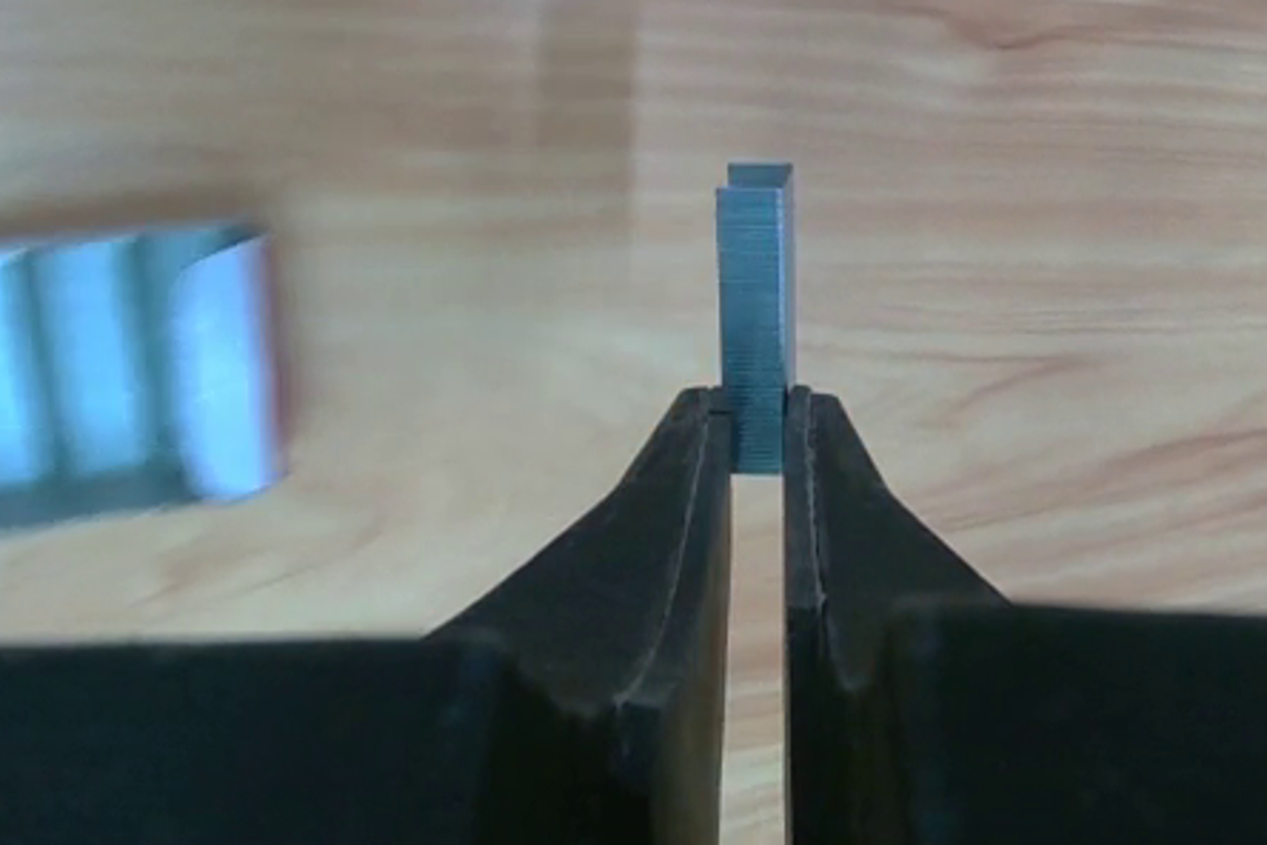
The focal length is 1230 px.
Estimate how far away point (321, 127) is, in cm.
16.6
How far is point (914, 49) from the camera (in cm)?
19.6
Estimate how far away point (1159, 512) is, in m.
0.266
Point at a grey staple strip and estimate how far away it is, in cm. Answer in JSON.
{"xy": [757, 201], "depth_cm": 14.4}
